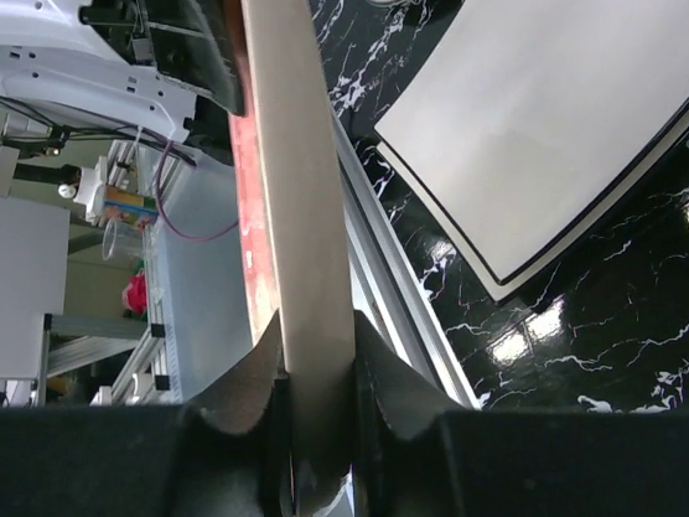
Q1. What's the distance from my viewpoint to point [274, 508]?
A1. 6.4 cm.

Q2. What's the distance from my viewpoint to point [22, 247]?
A2. 238.4 cm.

Q3. What's the distance from my viewpoint to point [155, 351]?
A3. 90.9 cm.

Q4. What's the distance from my viewpoint to point [688, 373]?
A4. 27.1 cm.

